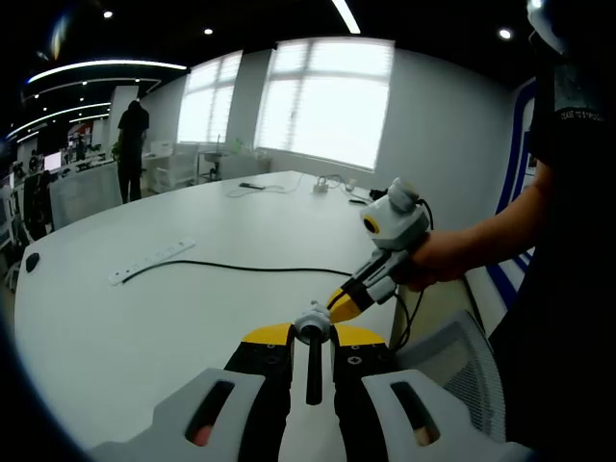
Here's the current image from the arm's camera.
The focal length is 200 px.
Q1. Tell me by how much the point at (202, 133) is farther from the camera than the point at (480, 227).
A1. 3.04 meters.

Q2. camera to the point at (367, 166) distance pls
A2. 2.32 meters.

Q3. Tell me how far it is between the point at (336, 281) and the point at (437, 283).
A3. 2.15 meters.

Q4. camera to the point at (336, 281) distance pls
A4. 0.52 meters.

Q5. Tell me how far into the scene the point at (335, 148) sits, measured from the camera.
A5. 2.41 meters.

